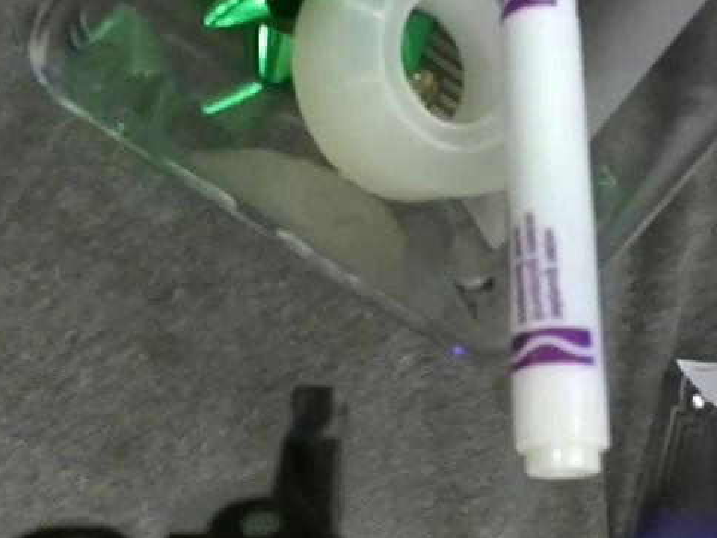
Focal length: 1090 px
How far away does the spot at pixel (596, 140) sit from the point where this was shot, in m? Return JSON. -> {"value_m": 0.258}
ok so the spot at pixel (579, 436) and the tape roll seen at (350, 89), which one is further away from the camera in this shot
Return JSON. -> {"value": "tape roll seen at (350, 89)"}
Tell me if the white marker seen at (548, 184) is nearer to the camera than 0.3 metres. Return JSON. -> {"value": true}
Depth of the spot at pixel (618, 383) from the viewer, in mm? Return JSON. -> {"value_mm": 292}
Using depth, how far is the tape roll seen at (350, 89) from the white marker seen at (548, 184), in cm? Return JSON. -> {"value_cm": 4.7}
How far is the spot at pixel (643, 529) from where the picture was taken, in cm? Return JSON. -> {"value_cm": 30.4}
